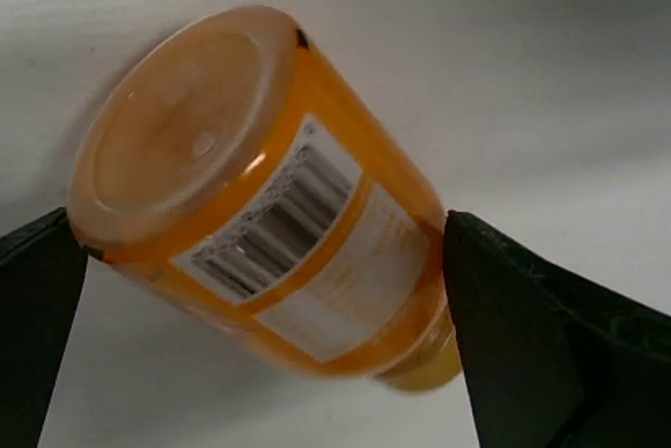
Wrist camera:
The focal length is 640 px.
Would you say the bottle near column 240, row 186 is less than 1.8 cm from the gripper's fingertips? No.
